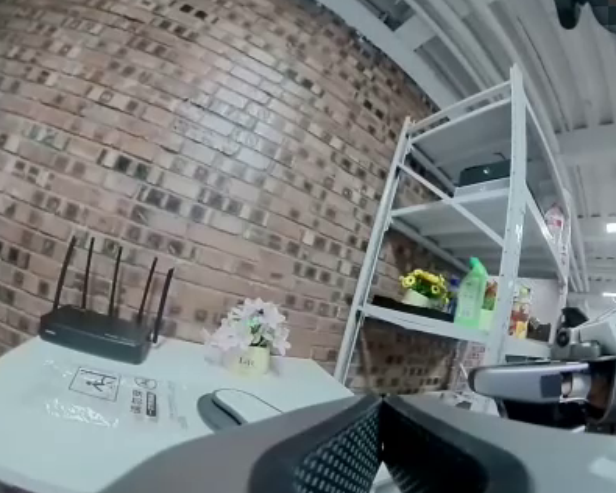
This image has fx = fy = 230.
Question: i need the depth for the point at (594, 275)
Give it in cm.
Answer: Around 231.5 cm.

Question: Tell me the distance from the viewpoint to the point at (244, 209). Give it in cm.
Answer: 82.7 cm from the camera.

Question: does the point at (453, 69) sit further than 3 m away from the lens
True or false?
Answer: False.

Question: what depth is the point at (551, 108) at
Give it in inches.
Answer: I'd say 47.1 in.

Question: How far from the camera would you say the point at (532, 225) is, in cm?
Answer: Maybe 53.4 cm.

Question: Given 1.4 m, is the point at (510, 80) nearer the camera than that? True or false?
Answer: True.

